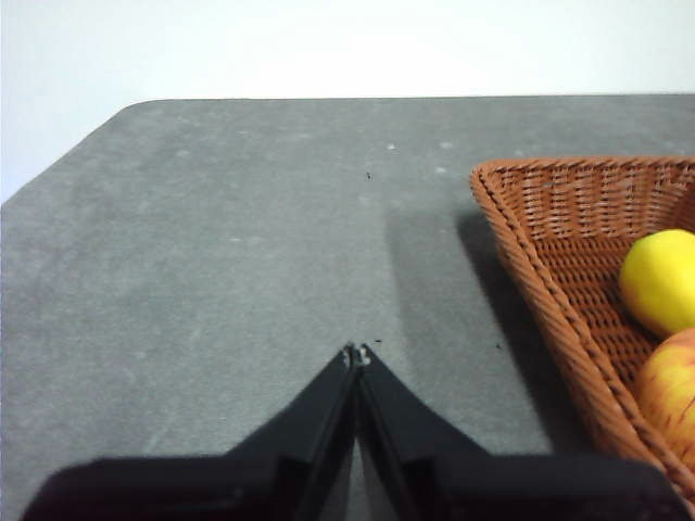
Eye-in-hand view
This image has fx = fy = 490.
Forward gap along the approach axis between gripper tips and the yellow lemon at column 661, row 279, in millimetres? Tell me briefly.
=> Around 132 millimetres forward.
how much do we shift the wrist sideways to center the fingers on the yellow lemon at column 661, row 279
Measure in millimetres. Tell me briefly.
=> Something like 165 millimetres to the right.
Homework: given the wrist camera view, must the robot's hand move up or down to point directly at the red apple at column 675, row 391? Tell me briefly.
=> Down in the wrist-cam view.
How much does the wrist need to advance for the fingertips to be even with the red apple at column 675, row 391, in millimetres? Tell me briefly.
=> The red apple at column 675, row 391: 41 millimetres.
